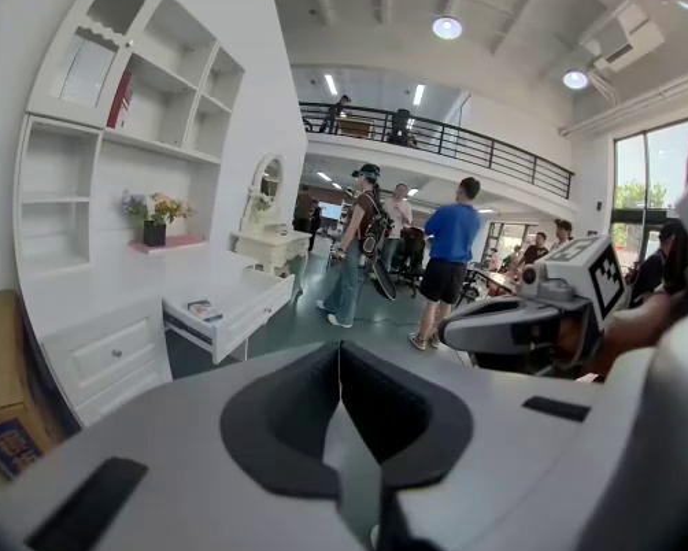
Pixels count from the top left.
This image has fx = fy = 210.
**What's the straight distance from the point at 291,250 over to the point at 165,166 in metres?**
1.30 m.

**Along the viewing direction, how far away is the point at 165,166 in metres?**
0.84 m.

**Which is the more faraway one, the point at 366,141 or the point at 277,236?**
The point at 366,141.

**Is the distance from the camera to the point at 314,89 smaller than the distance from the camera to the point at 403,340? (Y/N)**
N.

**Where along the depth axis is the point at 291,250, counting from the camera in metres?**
1.99 m.

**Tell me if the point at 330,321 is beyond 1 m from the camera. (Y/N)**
Y.

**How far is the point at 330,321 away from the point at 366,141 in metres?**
3.80 m.

